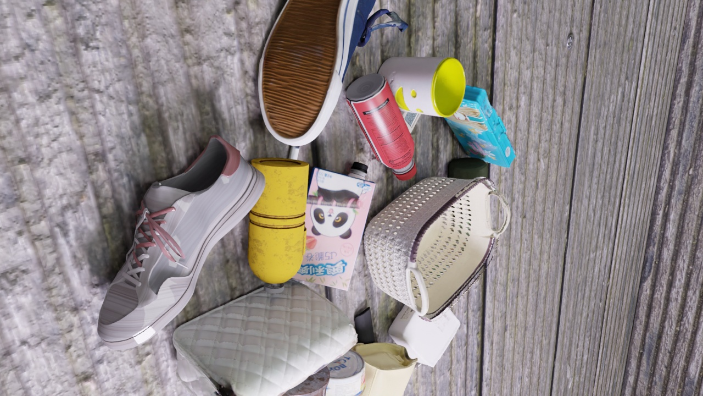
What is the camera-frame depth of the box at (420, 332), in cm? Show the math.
Edges: (450, 309), (417, 361)
Actual size parallel to the image plane ≈ 11.6 cm
Size in the image = √((450 − 417)² + (361 − 309)²) = 62 px
Focal length ≈ 500 px
Depth = focal length × actual size / size in the image = 500 × 11.6 / 62 = 93.5 cm
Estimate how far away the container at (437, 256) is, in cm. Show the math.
Edges: (492, 181), (382, 291)
Actual size parallel to the image plane ≈ 25.6 cm
Size in the image = √((492 − 382)² + (291 − 181)²) = 156 px
Depth = focal length × actual size / size in the image = 500 × 25.6 / 156 = 82.1 cm
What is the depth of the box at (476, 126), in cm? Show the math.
Edges: (465, 87), (509, 167)
Actual size parallel to the image plane ≈ 15.8 cm
Size in the image = √((509 − 465)² + (167 − 87)²) = 91 px
Depth = focal length × actual size / size in the image = 500 × 15.8 / 91 = 86.8 cm
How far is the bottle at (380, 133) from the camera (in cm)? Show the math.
Edges: (359, 77), (412, 177)
Actual size parallel to the image plane ≈ 16.7 cm
Size in the image = √((412 − 359)² + (177 − 77)²) = 113 px
Depth = focal length × actual size / size in the image = 500 × 16.7 / 113 = 73.9 cm
